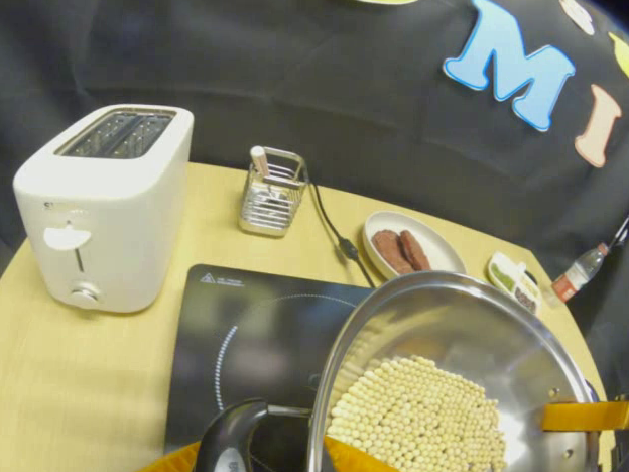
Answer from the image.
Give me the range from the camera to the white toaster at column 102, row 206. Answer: The depth is 19.4 cm.
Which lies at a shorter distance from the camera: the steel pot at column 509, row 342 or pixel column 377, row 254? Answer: The steel pot at column 509, row 342 is the nearer one.
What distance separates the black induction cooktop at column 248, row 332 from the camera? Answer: Maybe 26.9 cm.
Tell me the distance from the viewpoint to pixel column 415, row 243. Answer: Maybe 57.3 cm.
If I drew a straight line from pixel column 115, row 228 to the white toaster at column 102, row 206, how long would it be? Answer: I'd say 2.5 cm.
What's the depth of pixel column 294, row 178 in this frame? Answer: 48.3 cm.
